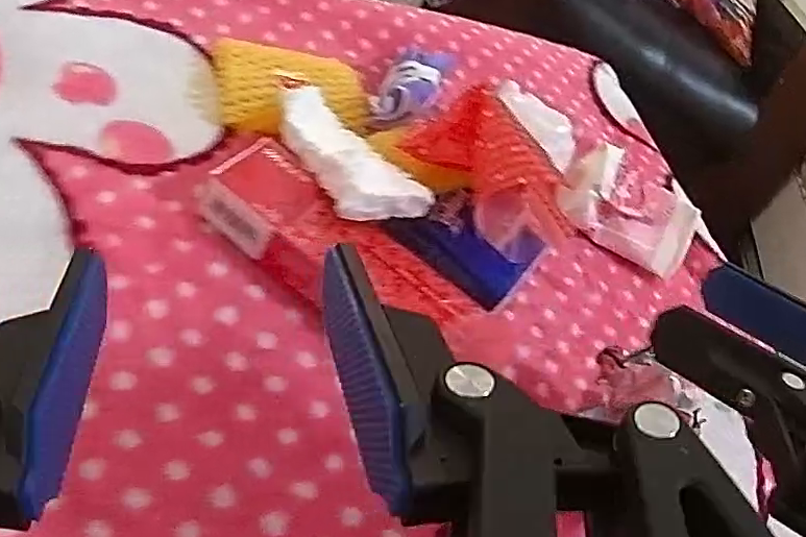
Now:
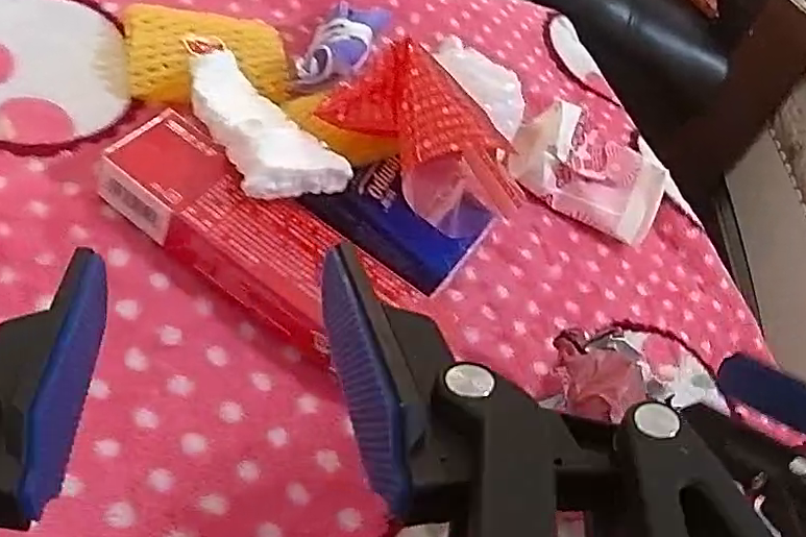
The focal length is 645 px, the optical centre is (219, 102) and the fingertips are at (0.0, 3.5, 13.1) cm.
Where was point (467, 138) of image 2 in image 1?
[532, 173]
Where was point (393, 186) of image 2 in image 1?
[461, 214]
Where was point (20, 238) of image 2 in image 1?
[129, 248]
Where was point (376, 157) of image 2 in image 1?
[449, 189]
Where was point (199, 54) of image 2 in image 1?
[289, 89]
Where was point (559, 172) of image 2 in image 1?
[601, 209]
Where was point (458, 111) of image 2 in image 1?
[524, 149]
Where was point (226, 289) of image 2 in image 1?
[315, 301]
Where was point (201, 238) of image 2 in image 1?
[298, 254]
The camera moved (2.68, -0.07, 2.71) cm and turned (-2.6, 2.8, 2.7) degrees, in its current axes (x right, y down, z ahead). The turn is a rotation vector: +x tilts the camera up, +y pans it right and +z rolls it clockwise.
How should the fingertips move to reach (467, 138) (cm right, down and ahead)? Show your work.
Same point in image 1: (532, 173)
Lens distortion: too large to triangulate
Depth by eye ~ 20.7 cm
Right of the camera ~ 8.4 cm
Down from the camera ~ 1.2 cm
Offset = (right, down, depth) - fingertips = (8.4, 1.2, 20.7) - (0.0, 3.5, 13.1) = (8.4, -2.3, 7.6) cm
Between the fingers? no
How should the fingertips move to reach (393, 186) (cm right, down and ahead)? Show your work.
Same point in image 1: (461, 214)
Lens distortion: too large to triangulate
Depth by eye ~ 25.3 cm
Right of the camera ~ 7.0 cm
Down from the camera ~ 3.4 cm
Offset = (right, down, depth) - fingertips = (7.0, 3.4, 25.3) - (0.0, 3.5, 13.1) = (7.0, -0.1, 12.2) cm
Between the fingers? no
